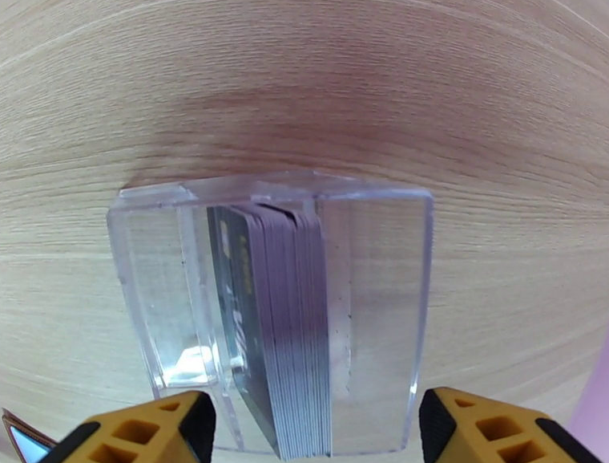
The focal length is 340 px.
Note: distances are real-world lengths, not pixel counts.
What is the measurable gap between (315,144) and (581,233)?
0.197 metres

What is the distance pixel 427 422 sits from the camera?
0.270 feet

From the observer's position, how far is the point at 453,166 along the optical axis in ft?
0.505

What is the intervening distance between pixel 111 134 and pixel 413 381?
8.27 inches

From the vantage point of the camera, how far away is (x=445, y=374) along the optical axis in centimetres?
18.2

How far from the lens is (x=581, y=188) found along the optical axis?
0.168 metres

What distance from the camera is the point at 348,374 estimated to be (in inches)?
6.80

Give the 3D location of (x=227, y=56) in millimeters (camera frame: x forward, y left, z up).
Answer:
(131, 34, 77)

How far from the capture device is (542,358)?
0.641 feet

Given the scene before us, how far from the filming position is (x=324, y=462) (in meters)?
0.189

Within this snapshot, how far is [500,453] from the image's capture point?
0.051 meters

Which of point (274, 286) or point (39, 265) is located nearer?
point (274, 286)

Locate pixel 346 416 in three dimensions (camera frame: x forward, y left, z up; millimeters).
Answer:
(181, -25, -111)

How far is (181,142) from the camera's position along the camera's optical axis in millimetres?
138

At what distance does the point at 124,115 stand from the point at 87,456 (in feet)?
0.446

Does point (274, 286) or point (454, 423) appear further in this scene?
point (274, 286)

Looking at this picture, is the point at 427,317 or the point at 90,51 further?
the point at 427,317

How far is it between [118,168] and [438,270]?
0.542 feet

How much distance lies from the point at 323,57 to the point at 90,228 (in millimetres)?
136

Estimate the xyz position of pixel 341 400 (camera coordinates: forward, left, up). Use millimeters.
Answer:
(177, -21, -97)

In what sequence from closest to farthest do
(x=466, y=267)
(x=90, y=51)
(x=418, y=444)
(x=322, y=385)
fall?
(x=322, y=385) → (x=90, y=51) → (x=466, y=267) → (x=418, y=444)

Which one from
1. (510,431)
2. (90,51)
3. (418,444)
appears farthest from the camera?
(418,444)

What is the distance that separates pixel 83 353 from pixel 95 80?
148 millimetres
